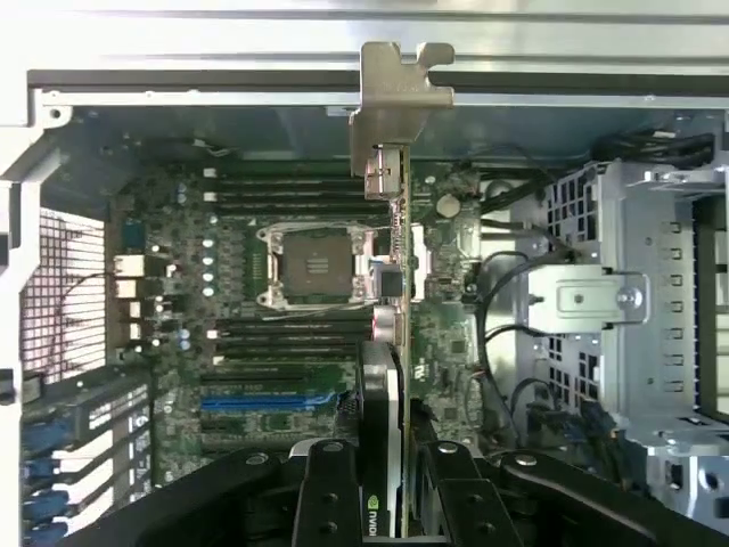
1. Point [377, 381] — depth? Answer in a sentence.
It's about 13.2 cm away.
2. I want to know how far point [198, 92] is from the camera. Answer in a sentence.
It's roughly 23.9 cm from the lens.
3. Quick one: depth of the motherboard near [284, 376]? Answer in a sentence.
The depth is 38.5 cm.
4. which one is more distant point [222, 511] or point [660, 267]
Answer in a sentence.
Point [660, 267] is the farther one.
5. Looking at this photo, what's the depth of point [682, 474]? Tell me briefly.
Somewhere near 29.0 cm.
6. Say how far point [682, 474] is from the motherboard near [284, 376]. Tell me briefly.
About 29.6 cm.
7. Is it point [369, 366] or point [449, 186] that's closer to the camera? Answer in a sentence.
Point [369, 366] is the nearer one.
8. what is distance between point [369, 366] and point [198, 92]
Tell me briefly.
Somewhere around 18.6 cm.
